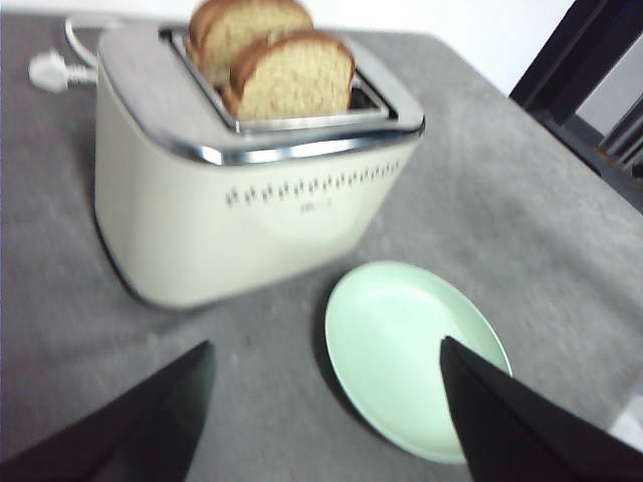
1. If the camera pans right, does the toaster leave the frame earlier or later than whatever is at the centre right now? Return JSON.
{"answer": "earlier"}
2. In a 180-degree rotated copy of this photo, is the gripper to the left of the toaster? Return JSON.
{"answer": "yes"}
